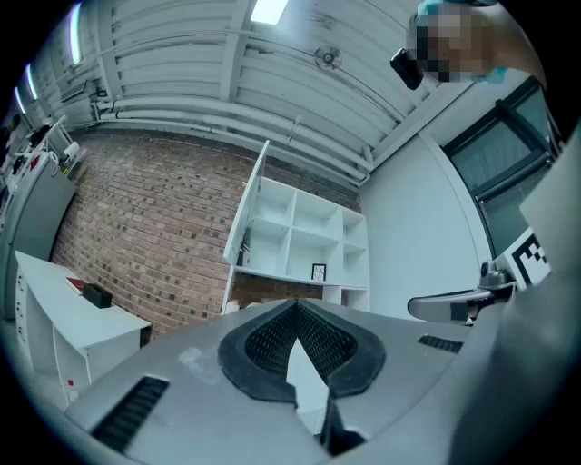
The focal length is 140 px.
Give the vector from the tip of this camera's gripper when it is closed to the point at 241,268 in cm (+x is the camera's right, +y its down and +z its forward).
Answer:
(-27.2, 13.6, 55.7)

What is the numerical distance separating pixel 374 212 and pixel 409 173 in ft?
1.926

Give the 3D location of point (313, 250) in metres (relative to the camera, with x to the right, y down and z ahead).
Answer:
(0.180, 0.157, 1.143)

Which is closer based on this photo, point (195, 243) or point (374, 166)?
point (195, 243)

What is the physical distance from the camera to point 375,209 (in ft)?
4.830

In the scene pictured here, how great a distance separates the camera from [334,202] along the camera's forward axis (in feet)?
5.128

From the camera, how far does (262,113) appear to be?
100.4 cm

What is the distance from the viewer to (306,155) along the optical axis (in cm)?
141.9

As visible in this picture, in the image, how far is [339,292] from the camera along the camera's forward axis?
32.71 inches

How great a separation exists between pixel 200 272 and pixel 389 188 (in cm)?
197.0

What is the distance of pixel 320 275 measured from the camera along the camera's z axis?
1022mm

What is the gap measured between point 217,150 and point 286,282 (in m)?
1.482

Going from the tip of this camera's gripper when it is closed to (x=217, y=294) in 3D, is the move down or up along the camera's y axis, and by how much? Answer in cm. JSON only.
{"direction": "down", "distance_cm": 37.6}

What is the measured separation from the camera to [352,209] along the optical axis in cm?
165.1

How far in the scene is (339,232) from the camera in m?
1.028

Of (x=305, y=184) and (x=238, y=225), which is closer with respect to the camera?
(x=238, y=225)

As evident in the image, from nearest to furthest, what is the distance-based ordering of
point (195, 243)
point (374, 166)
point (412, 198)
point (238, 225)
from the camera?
point (238, 225)
point (195, 243)
point (412, 198)
point (374, 166)

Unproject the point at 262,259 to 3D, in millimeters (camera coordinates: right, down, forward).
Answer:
(-211, 197, 954)

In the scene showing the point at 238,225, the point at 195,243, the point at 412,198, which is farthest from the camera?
the point at 412,198

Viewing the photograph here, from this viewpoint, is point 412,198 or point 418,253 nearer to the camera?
point 418,253

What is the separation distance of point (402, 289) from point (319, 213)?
0.999 meters

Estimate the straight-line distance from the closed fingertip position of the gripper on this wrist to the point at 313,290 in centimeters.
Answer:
107.4

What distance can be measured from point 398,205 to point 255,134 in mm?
1640

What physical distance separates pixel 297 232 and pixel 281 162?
39.34 inches

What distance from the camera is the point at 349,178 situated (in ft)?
5.215

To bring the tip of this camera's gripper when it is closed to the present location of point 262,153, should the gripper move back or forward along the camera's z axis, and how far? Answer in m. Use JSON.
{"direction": "forward", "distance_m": 0.495}

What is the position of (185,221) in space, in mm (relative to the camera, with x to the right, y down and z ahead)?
(-816, -81, 893)
